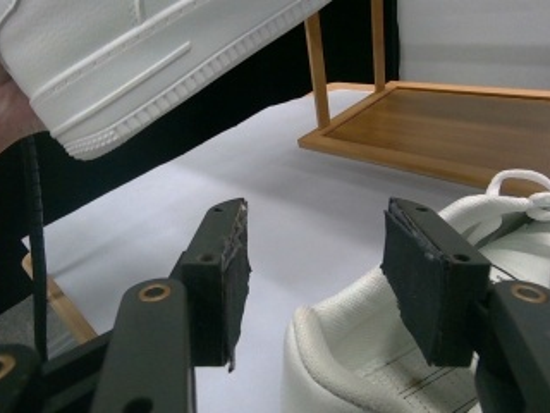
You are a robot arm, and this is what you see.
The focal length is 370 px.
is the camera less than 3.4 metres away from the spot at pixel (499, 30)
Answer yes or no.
yes

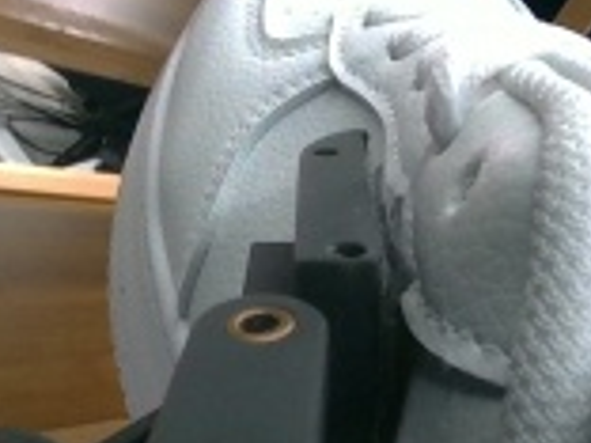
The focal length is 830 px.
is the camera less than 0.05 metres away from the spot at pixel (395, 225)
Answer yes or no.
no

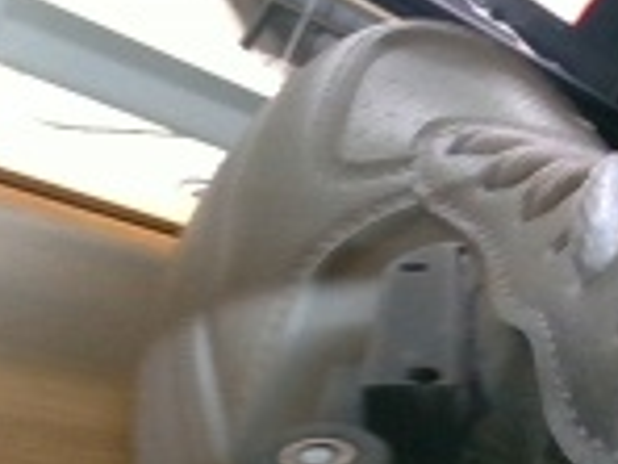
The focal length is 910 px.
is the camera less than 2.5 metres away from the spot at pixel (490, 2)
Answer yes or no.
yes

